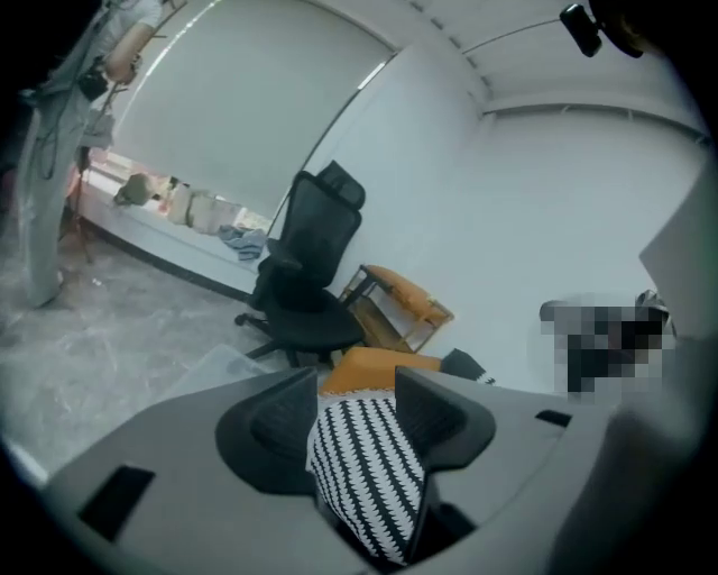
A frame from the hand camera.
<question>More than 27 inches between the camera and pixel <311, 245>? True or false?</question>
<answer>True.</answer>
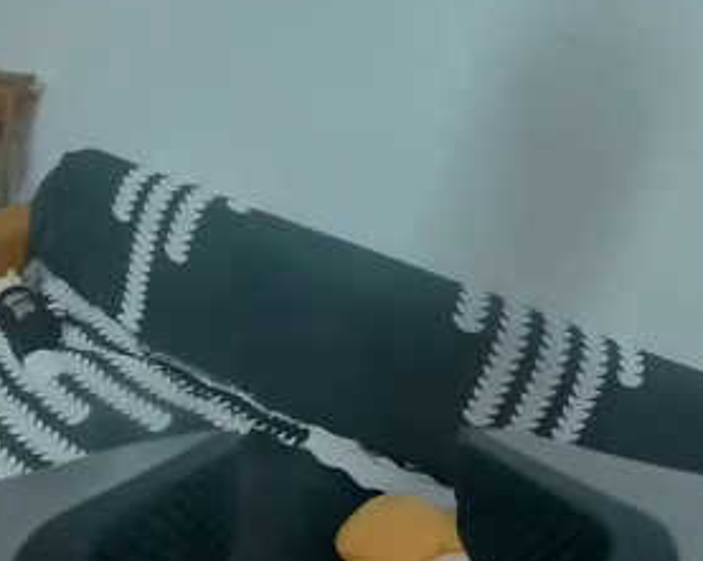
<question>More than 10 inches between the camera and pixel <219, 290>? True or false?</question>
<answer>True.</answer>
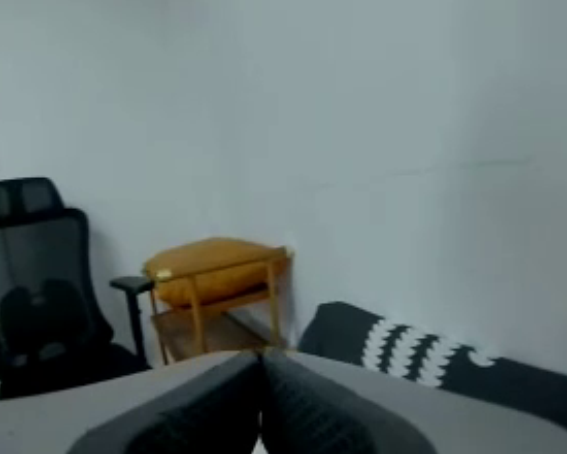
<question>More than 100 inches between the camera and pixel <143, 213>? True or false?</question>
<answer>False.</answer>
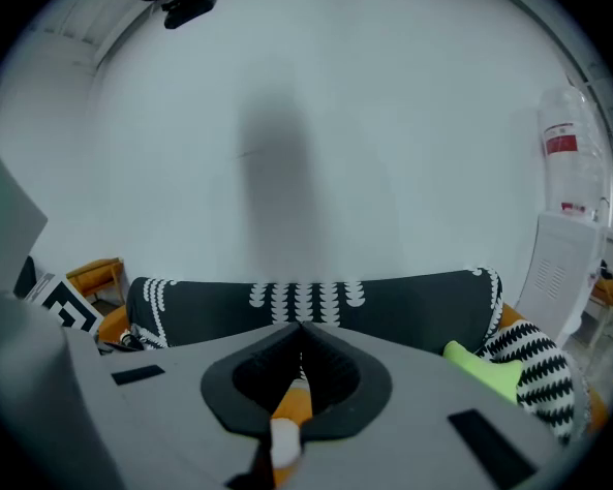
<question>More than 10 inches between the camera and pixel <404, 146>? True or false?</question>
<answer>True.</answer>
